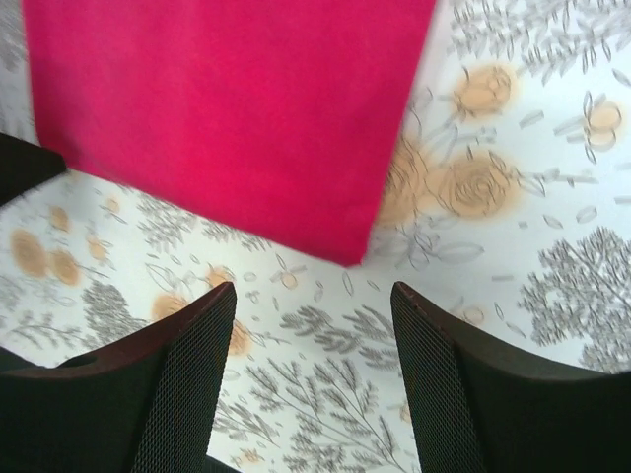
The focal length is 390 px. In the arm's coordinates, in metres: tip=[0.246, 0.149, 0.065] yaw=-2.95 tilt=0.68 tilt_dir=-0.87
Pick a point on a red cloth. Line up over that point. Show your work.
Red cloth: pixel (250, 112)
Spot straight below the gripper: (349, 253)
Gap right in the picture ≈ -0.049 m
Gap up in the picture ≈ 0.067 m
Picture right, in the arm's axes = (cos(yaw), sin(yaw)) = (cos(-2.95), sin(-2.95)) = (-0.982, -0.190)
Picture up, in the arm's axes = (-sin(yaw), cos(yaw)) = (0.190, -0.982)
Move = gap right × picture right + gap up × picture up = -0.049 × (-0.982, -0.190) + 0.067 × (0.190, -0.982) = (0.061, -0.056) m
Goal = tip + move = (0.246, 0.149) + (0.061, -0.056) = (0.307, 0.093) m
Length of the move = √(0.061² + (-0.056)²) = 0.083 m
Lined up to begin with (within 0.02 m)? 0.083 ≥ 0.02, so no
